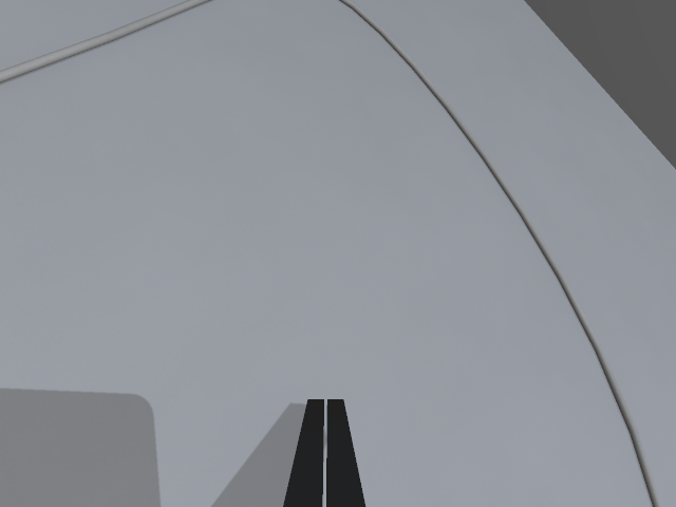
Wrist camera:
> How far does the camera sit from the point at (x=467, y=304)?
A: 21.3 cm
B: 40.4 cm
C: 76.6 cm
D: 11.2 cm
A
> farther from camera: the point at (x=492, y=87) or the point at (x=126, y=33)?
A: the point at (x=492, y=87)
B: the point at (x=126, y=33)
A
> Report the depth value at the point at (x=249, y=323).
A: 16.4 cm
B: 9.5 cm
A
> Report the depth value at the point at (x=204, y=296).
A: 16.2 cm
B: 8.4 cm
A
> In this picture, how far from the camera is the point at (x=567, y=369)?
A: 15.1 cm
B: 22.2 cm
B
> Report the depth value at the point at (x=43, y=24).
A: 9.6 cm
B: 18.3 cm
B
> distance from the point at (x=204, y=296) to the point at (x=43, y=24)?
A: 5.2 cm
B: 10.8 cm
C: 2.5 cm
B
